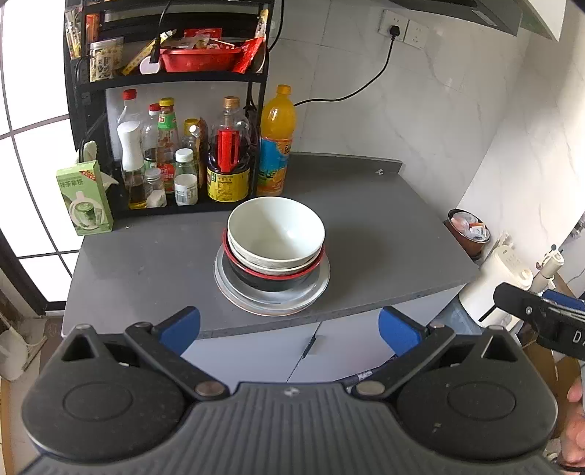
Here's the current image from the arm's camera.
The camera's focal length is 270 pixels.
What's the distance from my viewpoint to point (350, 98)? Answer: The distance from the camera to point (350, 98) is 741 millimetres.
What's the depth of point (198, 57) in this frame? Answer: Measured from the camera, point (198, 57) is 415 millimetres away.
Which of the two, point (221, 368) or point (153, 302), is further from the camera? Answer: From the camera's viewpoint, the farther of point (221, 368) and point (153, 302) is point (221, 368).
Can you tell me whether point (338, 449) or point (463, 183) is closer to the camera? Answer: Of point (463, 183) and point (338, 449), the one nearer the lens is point (338, 449).
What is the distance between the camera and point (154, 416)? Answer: The camera depth at point (154, 416) is 44 millimetres.
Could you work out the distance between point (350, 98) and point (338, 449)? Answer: The vector from point (350, 98) to point (338, 449) has a length of 858 millimetres.
